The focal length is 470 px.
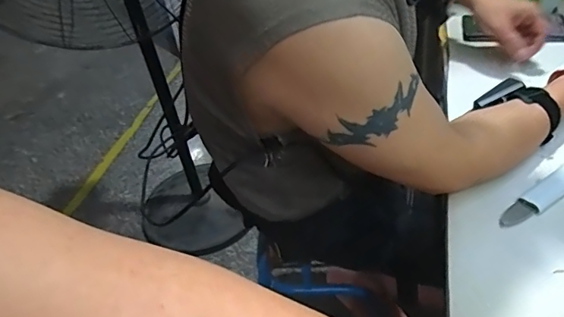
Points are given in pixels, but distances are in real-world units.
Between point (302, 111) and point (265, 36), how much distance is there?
3.12 inches

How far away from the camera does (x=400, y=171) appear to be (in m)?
0.49

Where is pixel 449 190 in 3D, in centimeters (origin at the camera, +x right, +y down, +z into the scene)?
(19.5, 3.7, 55.1)

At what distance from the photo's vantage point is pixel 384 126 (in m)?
0.44

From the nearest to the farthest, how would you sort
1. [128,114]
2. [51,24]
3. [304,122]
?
1. [304,122]
2. [51,24]
3. [128,114]

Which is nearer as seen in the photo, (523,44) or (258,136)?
(258,136)

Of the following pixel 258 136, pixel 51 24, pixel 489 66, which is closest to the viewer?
pixel 258 136

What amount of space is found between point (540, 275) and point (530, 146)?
159 mm

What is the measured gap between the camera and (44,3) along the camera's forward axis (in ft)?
3.56

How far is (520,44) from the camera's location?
0.70 metres

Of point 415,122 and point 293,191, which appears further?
point 293,191

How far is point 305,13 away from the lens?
14.42 inches

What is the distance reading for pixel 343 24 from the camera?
0.36m

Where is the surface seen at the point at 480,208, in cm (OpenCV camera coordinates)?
(22.6, 5.7, 53.9)

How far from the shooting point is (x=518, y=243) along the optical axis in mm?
503

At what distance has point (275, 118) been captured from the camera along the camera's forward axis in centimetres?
47.8

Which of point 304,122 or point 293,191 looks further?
point 293,191

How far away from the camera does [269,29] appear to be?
37.9 cm

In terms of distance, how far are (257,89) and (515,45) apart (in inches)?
18.25

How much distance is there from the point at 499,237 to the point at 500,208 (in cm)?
3.9

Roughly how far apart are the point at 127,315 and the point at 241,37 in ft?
0.93

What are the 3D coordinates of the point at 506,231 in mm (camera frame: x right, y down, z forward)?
(243, 79, 514)

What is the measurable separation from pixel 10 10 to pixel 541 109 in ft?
3.66
